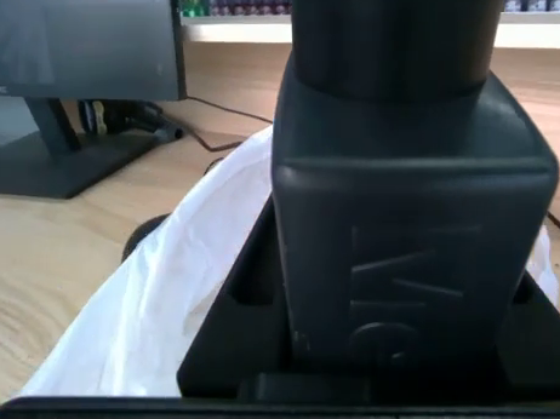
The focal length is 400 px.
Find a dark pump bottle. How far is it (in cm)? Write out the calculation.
Pixel: (415, 171)
Endpoints: (273, 180), (556, 180)
Size in pixels = 556 - 273 = 283 px
Physical size ≈ 3.6 cm
Distance = focal length * physical size / size in pixels = 400 * 3.6 / 283 = 5.1 cm
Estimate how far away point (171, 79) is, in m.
0.44
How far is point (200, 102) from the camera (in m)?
0.62
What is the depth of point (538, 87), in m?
0.42
